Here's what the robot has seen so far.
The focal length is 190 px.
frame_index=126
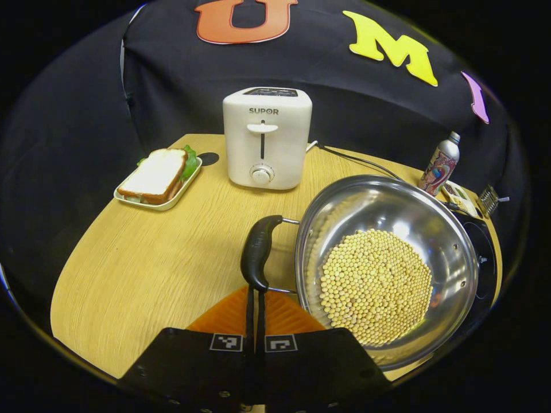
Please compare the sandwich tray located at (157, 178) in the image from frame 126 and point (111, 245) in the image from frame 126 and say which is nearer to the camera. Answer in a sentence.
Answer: It looks like point (111, 245) in the image from frame 126 is nearer.
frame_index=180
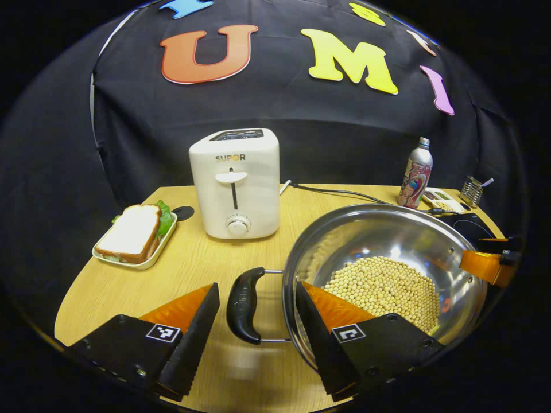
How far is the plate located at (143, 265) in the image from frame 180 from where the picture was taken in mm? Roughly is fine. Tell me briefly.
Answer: Its depth is about 181 mm.
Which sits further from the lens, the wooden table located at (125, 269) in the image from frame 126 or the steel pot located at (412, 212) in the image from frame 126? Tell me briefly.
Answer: The steel pot lies farther out.
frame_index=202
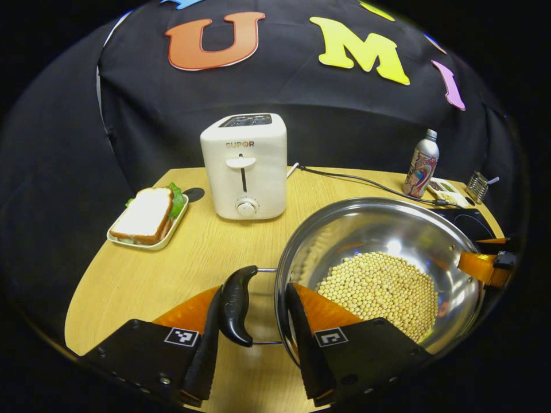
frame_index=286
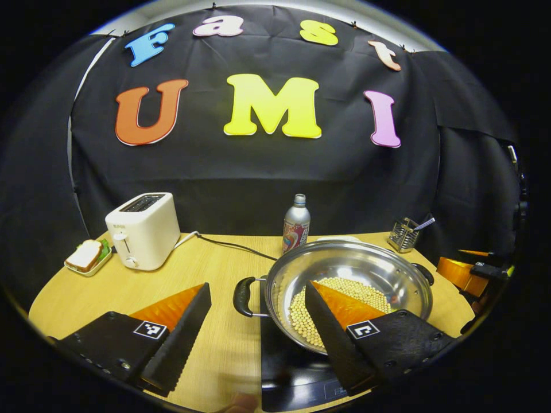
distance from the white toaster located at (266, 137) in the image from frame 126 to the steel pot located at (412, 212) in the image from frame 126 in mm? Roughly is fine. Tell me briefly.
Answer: It's about 242 mm.
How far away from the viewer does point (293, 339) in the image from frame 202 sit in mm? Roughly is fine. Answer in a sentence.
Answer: The camera is 86 mm from point (293, 339) in the image from frame 202.
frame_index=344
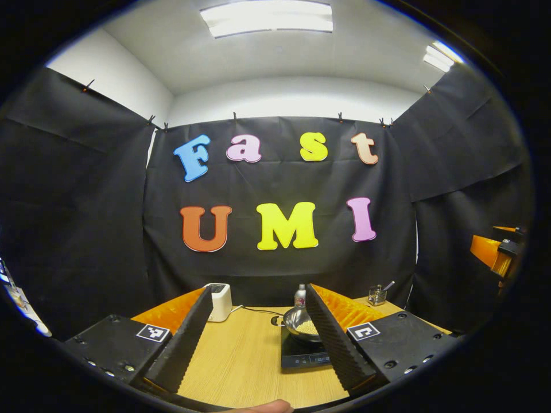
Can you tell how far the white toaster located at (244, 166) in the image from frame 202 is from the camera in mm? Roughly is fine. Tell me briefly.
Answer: Maybe 216 mm.
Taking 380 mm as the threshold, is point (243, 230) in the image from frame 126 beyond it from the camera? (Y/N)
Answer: N.
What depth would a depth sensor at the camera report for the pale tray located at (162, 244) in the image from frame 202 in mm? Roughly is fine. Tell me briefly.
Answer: Looks like 222 mm.
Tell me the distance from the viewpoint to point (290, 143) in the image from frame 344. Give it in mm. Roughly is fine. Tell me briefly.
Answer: That's 1174 mm.
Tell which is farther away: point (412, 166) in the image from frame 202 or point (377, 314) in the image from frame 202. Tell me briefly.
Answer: Point (412, 166) in the image from frame 202 lies farther out.
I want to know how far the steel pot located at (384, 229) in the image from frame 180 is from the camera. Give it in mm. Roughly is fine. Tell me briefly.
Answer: Its depth is about 219 mm.
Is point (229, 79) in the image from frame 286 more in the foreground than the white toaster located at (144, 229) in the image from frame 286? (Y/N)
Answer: N.
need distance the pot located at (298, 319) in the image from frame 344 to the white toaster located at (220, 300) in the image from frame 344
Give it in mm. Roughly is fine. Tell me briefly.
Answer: That's roughly 320 mm.
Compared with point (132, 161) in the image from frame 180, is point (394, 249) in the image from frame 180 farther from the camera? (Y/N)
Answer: N.
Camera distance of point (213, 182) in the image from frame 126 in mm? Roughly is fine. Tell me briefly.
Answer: Roughly 289 mm from the viewpoint.
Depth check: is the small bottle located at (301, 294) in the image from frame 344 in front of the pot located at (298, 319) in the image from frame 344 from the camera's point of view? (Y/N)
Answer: N.
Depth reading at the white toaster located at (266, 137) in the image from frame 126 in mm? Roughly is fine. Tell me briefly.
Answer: Looks like 213 mm.
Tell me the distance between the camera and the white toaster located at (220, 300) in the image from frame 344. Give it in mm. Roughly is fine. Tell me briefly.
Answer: Depth: 617 mm.
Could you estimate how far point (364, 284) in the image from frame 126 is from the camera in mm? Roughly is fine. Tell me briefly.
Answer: Around 175 mm.
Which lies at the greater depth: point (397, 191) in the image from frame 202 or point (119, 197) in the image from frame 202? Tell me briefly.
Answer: That would be point (119, 197) in the image from frame 202.
